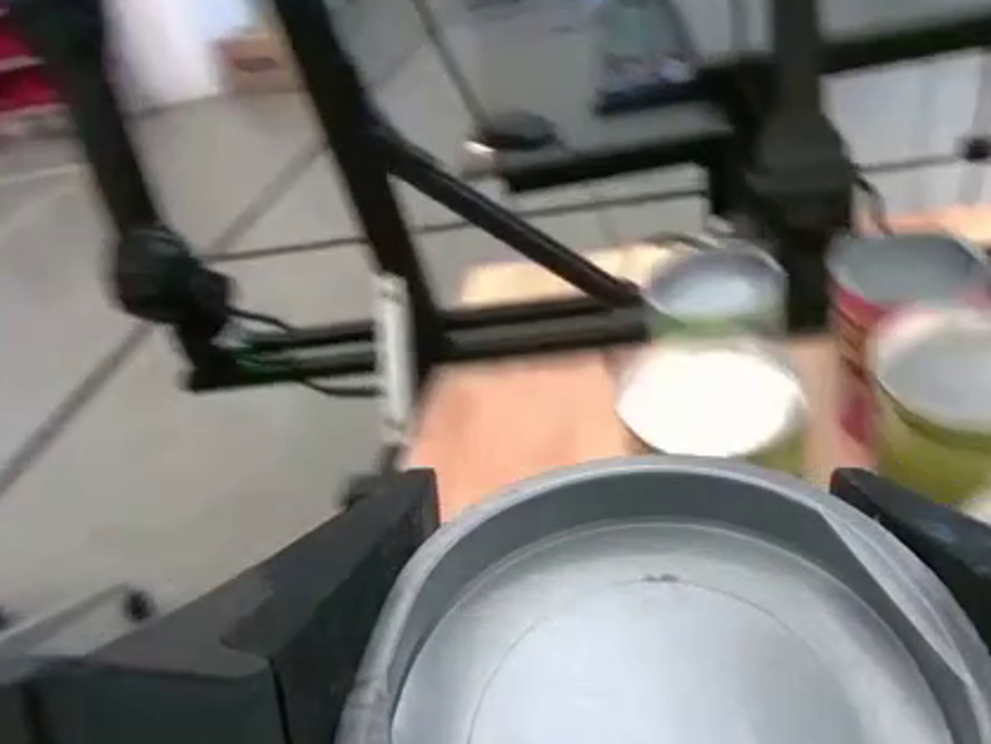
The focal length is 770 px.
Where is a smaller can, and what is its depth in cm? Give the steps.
Pixel: (709, 395)
Edge pixels: (619, 384), (807, 415)
Size in pixels = √((807 − 619)² + (415 − 384)²) = 191 px
True size ≈ 7.0 cm
Depth = focal length × true size / size in pixels = 770 × 7.0 / 191 = 28.2 cm
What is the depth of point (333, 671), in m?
0.07
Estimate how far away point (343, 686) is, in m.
0.07
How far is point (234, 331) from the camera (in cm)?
81.2
